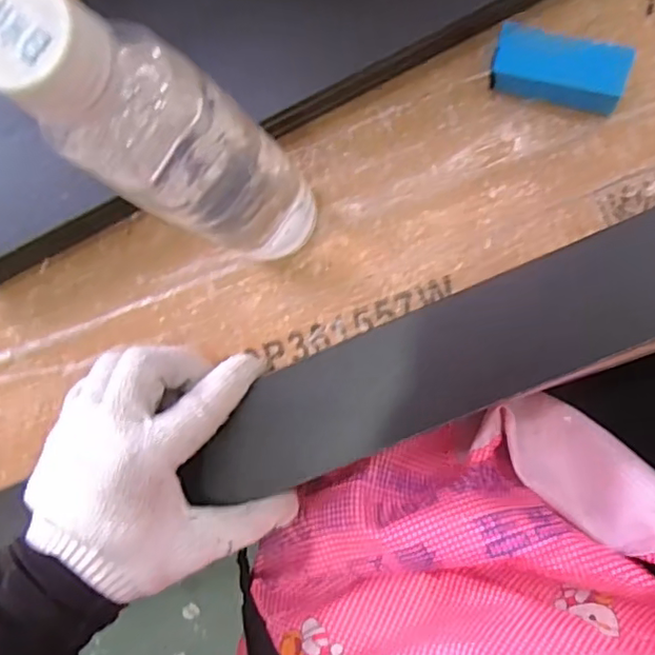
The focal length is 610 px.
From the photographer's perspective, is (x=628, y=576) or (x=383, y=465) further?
(x=383, y=465)

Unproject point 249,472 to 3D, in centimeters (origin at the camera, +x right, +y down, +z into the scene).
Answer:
(-4.1, 7.8, 33.2)

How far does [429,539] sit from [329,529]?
0.201 feet

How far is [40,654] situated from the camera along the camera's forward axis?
0.944 feet

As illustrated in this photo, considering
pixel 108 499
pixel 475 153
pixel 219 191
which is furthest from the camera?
pixel 475 153

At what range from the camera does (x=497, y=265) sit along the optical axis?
32.2cm

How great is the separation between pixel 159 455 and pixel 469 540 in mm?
173

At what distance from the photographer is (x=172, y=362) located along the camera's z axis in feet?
1.07

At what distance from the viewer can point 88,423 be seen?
0.32 meters

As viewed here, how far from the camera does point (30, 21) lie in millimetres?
175

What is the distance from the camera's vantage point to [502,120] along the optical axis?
0.33 metres

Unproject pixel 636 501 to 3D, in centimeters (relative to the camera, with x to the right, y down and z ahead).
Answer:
(17.0, 9.6, 31.5)

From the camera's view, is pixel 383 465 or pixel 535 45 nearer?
pixel 535 45

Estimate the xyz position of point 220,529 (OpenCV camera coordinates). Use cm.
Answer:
(-5.5, 10.6, 32.3)

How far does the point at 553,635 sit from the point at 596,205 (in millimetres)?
231

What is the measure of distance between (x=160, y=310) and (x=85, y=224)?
7.1 centimetres

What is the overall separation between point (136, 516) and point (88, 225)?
17.9cm

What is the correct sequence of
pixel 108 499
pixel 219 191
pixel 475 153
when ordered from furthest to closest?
pixel 475 153, pixel 108 499, pixel 219 191

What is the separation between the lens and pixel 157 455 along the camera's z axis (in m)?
0.30

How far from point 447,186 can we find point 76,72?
0.20 m

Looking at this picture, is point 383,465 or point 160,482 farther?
point 383,465

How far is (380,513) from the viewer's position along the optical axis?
1.173 ft

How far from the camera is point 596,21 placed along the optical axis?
1.033 ft
